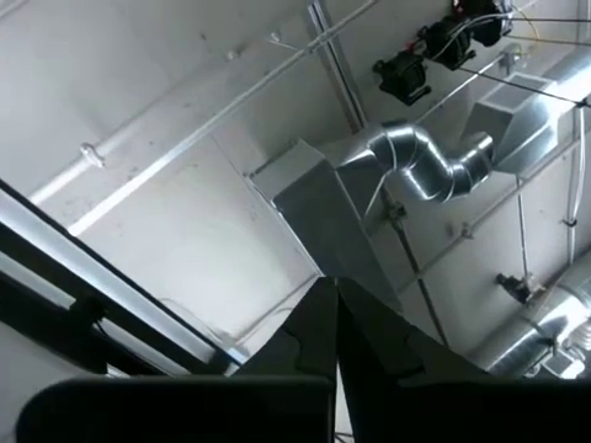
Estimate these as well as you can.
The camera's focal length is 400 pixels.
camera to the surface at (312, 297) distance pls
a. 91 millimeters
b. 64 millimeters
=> a. 91 millimeters
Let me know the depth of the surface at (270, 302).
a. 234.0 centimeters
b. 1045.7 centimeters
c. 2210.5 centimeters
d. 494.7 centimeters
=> a. 234.0 centimeters
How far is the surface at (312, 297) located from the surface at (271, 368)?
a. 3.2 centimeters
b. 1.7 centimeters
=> a. 3.2 centimeters
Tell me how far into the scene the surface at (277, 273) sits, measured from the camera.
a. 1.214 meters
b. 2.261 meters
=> b. 2.261 meters
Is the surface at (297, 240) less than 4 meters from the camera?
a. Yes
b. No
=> a. Yes
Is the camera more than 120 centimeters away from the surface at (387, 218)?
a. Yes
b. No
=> a. Yes
